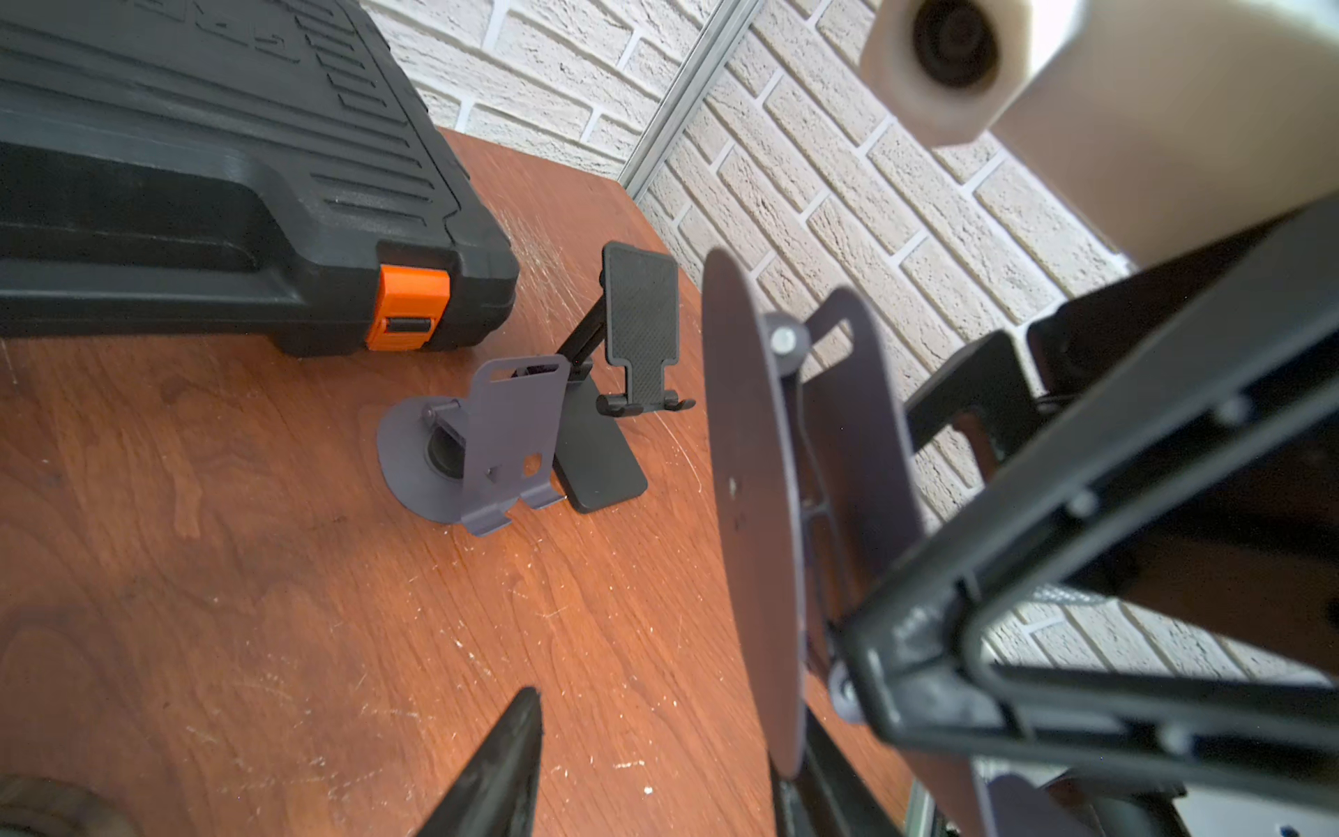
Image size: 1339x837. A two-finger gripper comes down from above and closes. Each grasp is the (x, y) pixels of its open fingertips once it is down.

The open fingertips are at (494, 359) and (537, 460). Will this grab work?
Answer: Yes

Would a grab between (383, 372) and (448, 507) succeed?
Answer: No

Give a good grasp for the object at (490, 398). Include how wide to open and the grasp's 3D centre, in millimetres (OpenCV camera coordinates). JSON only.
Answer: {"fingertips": [[504, 355], [566, 456]], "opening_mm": 65, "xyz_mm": [-68, -14, 254]}

